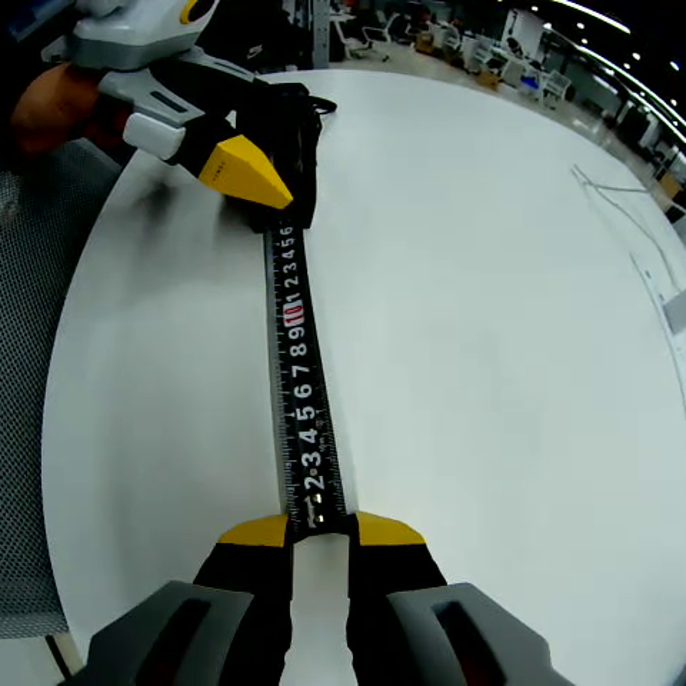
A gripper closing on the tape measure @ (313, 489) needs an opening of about 2.1 cm.
